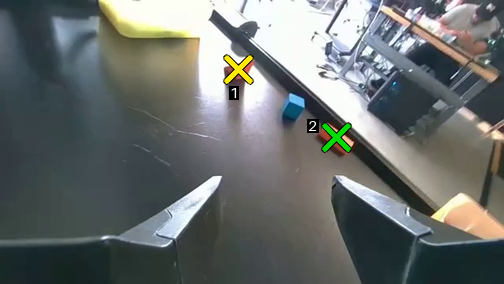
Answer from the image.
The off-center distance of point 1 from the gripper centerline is 45 mm left.
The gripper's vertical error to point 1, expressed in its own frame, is 16 mm up.
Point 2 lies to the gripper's right.
